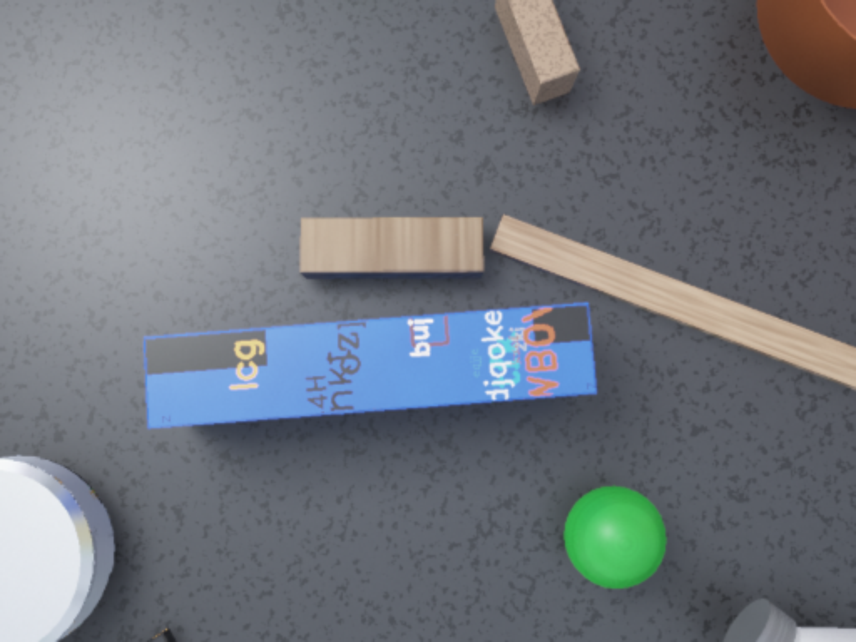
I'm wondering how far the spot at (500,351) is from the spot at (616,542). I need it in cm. 9.2
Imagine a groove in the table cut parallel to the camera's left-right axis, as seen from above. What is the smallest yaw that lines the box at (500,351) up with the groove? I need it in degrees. 4
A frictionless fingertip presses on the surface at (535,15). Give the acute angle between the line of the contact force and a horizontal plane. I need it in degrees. 90
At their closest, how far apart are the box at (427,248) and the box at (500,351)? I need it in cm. 2.1
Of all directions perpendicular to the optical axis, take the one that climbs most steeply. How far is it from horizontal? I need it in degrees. 5
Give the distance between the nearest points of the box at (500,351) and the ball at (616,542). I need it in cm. 4.1
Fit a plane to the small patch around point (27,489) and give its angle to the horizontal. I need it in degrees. 1
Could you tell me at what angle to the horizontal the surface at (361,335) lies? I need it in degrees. 0
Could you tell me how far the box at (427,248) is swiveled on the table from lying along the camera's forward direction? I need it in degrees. 89
